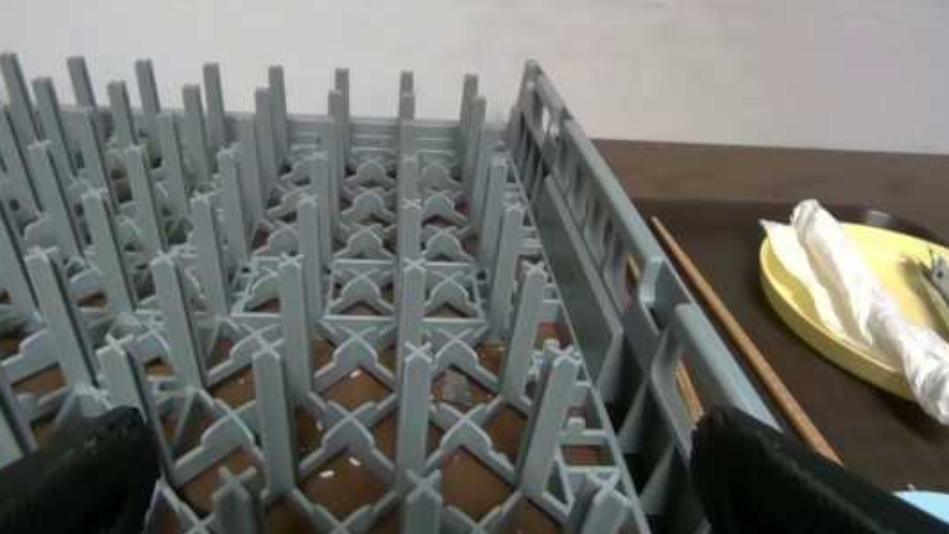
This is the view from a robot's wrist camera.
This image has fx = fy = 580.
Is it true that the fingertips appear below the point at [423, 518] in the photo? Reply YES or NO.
NO.

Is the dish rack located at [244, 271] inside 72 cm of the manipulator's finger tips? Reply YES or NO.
YES.

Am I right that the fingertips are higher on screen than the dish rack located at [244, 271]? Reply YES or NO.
NO.

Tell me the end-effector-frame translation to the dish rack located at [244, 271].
11.0 cm left; 11.2 cm down; 25.1 cm forward.

